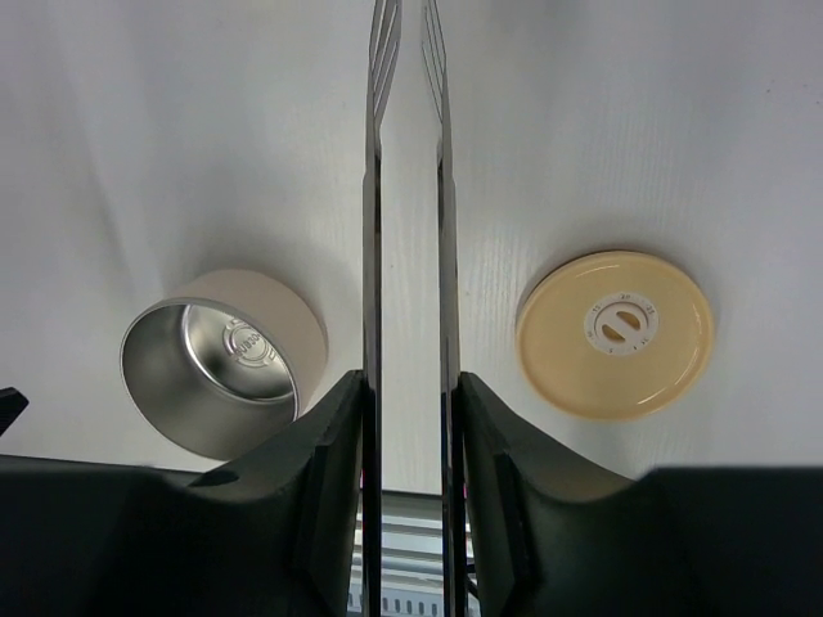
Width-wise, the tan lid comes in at 11.3 cm.
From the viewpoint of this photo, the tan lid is 30.2 cm away.
